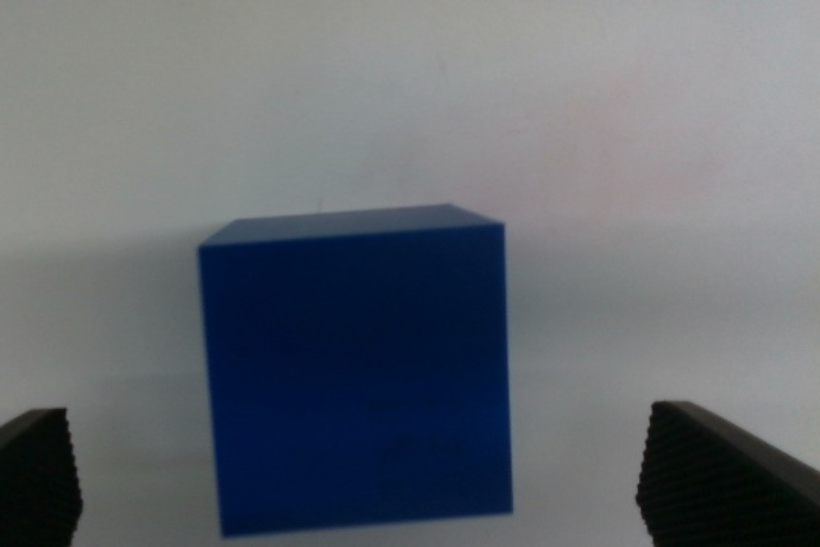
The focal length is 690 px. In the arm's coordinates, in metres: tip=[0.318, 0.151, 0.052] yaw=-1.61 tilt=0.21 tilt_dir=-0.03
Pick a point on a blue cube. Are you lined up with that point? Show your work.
Blue cube: at (356, 297)
Spot straight below the gripper: (370, 446)
Error right in the image ≈ -0.003 m
Error up in the image ≈ 0.027 m
Image right, in the arm's axes = (cos(yaw), sin(yaw)) = (cos(-1.61), sin(-1.61)) = (-0.039, -0.999)
Image up, in the arm's axes = (-sin(yaw), cos(yaw)) = (0.999, -0.039)
Move = error right * image right + error up * image up = -0.003 * (-0.039, -0.999) + 0.027 * (0.999, -0.039) = (0.027, 0.002) m
Goal = tip + move = (0.318, 0.151) + (0.027, 0.002) = (0.345, 0.153) m
Length of the move = sqrt(0.027^2 + 0.002^2) = 0.027 m
Lined up (within 0.02 m)? 0.027 >= 0.02, so no
